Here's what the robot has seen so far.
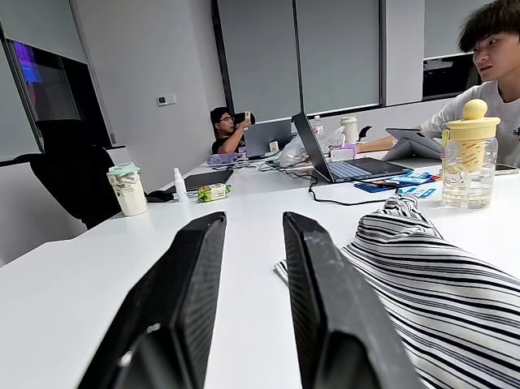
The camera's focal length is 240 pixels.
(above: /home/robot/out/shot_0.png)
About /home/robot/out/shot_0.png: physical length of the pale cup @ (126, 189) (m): 0.146
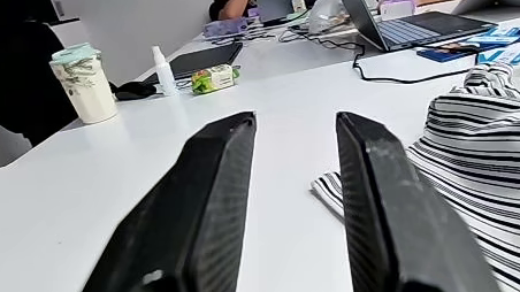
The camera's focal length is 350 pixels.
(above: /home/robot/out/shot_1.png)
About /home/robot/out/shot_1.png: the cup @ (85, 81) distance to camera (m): 0.649
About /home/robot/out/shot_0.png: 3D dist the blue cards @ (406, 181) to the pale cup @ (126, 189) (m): 0.766
